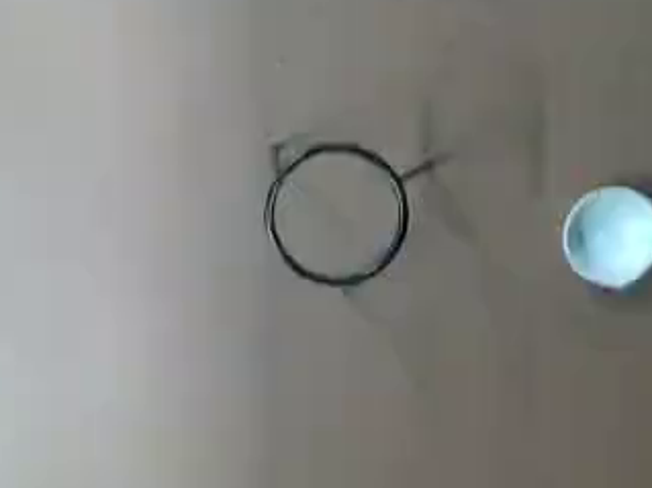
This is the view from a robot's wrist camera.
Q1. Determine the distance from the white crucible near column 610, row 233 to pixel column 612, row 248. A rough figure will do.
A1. 0.01 m.

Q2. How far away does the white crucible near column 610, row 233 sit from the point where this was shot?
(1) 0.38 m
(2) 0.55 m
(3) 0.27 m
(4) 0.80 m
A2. 2

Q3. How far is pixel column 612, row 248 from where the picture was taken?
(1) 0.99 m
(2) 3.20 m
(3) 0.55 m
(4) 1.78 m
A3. 3

